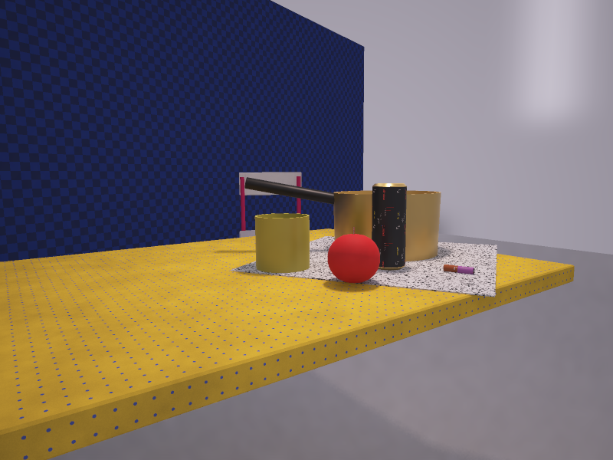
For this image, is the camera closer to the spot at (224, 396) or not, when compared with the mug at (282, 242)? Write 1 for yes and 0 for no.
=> 1
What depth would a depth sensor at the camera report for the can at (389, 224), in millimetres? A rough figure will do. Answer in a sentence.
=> That's 651 millimeters.
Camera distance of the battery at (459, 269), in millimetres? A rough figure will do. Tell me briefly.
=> Approximately 637 millimeters.
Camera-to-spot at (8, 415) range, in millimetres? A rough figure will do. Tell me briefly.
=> About 270 millimeters from the camera.
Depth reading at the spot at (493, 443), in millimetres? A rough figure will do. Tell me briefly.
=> Around 1313 millimeters.
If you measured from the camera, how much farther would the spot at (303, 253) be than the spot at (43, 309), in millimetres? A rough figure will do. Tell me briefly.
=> Close to 176 millimeters.
